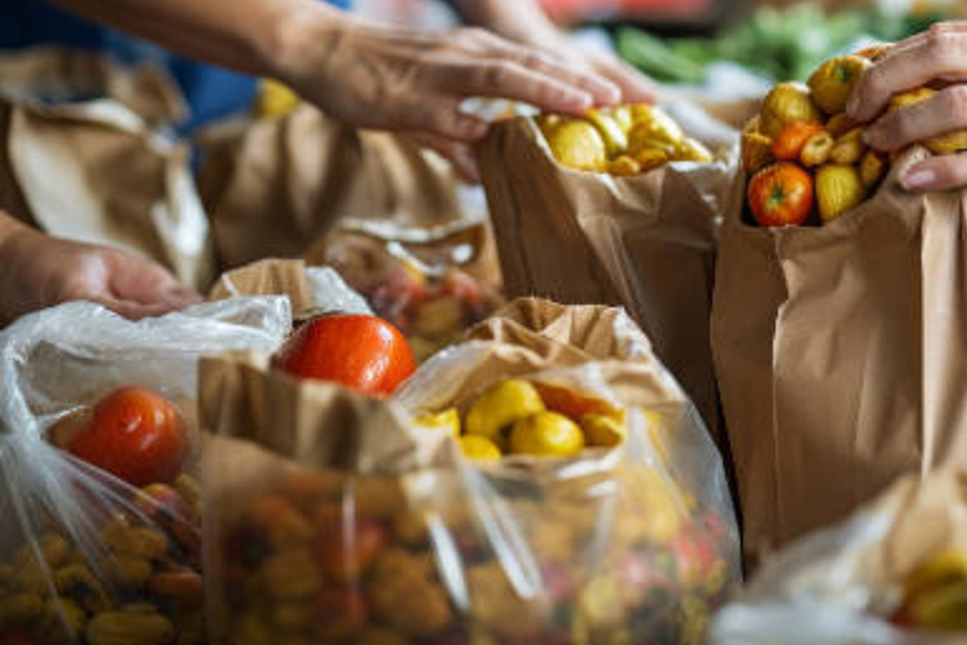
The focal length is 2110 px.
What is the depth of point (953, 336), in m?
1.053
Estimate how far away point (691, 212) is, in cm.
121.5
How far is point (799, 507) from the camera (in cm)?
107.7
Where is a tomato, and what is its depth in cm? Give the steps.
Pixel: (348, 353)
Edge pixels: (280, 348), (416, 364)
Span in the image = √((416 - 280)² + (364 - 348)²) = 137 px
Physical span ≈ 7.1 cm
Distance = focal length · physical span / span in the image = 2110 · 7.1 / 137 = 109.4 cm
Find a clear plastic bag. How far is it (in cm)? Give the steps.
Pixel: (464, 517)
Edge pixels: (212, 517), (726, 497)
Span in the image = √((726 - 212)² + (517 - 497)²) = 514 px
Physical span ≈ 23.4 cm
Distance = focal length · physical span / span in the image = 2110 · 23.4 / 514 = 96.1 cm
